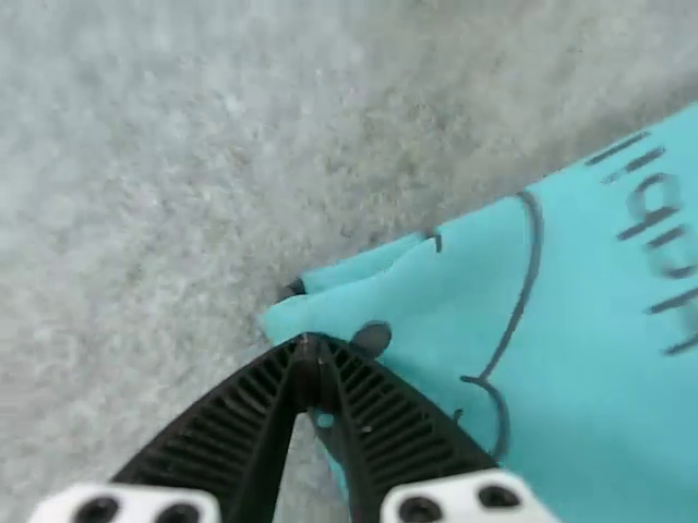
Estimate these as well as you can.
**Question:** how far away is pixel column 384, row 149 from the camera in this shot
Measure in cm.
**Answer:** 14.7 cm

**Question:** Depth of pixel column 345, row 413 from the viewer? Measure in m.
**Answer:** 0.098 m

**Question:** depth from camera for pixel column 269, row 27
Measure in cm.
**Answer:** 14.9 cm

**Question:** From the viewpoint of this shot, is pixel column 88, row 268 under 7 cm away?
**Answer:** No

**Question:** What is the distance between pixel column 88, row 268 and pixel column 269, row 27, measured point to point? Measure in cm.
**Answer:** 8.7 cm

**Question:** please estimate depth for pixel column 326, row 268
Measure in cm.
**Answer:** 14.1 cm

